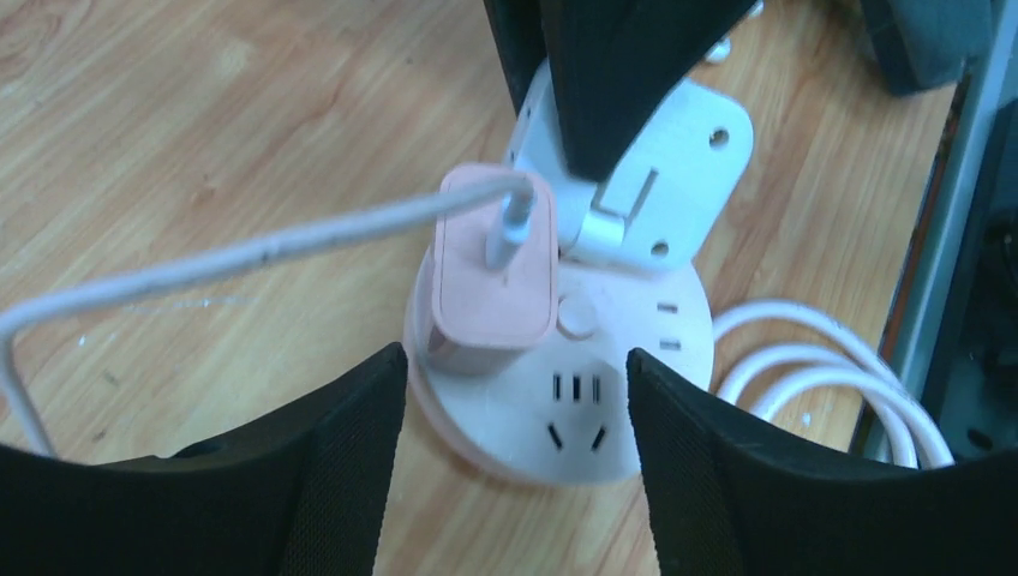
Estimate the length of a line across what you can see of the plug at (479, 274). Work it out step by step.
Real span: about 2.7 cm
Endpoints: (429, 274), (556, 274)
Span in the image = 556 - 429 = 127 px
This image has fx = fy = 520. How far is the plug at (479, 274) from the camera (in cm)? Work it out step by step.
Depth = focal length * real span / span in the image = 520 * 2.7 / 127 = 11.1 cm
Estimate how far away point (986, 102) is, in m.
0.27
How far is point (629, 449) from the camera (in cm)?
15.4
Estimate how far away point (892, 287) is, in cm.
22.3
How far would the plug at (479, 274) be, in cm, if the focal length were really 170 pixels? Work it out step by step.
Depth = focal length * real span / span in the image = 170 * 2.7 / 127 = 3.6 cm
